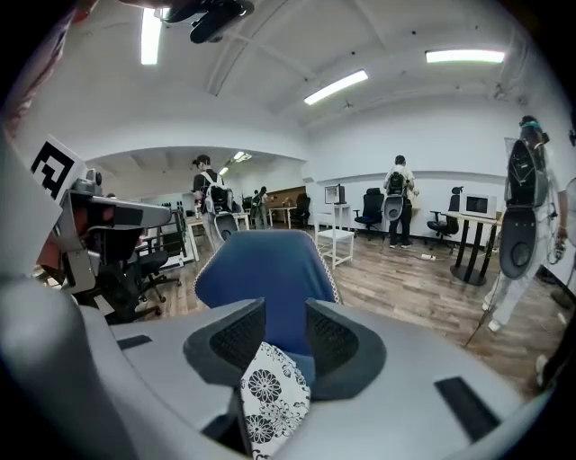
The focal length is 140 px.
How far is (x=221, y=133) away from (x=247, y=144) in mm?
548

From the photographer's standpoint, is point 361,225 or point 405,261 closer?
point 405,261

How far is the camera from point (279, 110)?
254.8 centimetres

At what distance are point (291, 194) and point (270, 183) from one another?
1.259m

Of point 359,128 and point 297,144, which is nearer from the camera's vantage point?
point 359,128

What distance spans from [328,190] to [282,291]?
11.127 ft

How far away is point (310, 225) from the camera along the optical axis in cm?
427.7

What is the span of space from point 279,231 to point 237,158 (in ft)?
16.563

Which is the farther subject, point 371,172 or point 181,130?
point 371,172

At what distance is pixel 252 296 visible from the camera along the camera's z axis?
359 mm

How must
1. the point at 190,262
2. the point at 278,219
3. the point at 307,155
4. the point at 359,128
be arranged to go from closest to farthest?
1. the point at 190,262
2. the point at 359,128
3. the point at 307,155
4. the point at 278,219

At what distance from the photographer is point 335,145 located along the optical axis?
301.5 centimetres

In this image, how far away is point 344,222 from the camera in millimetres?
3489

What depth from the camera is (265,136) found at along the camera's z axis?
268.9 centimetres

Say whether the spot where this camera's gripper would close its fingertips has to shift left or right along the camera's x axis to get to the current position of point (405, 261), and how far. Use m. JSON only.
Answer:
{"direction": "right", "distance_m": 1.653}

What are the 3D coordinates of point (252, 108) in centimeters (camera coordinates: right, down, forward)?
(-76.5, -278.5, 236.0)

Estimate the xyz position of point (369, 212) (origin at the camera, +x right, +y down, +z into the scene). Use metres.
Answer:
(1.875, -0.461, 2.796)

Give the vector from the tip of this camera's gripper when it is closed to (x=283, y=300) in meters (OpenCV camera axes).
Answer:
(0.000, 0.126, 0.231)

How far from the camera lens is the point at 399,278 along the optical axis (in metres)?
1.203

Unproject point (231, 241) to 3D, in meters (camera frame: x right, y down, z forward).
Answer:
(-0.170, 0.026, 0.403)

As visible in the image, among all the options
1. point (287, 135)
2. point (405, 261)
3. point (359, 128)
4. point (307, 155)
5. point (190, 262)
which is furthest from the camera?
point (307, 155)

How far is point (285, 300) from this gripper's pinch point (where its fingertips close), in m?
0.261

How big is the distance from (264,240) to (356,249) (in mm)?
2222

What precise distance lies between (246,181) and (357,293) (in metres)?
6.751

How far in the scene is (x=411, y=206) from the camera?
196.3 centimetres

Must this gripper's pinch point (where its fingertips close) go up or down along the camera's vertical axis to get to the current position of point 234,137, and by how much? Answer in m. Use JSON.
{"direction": "up", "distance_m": 1.951}

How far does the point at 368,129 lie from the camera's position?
2.318 m
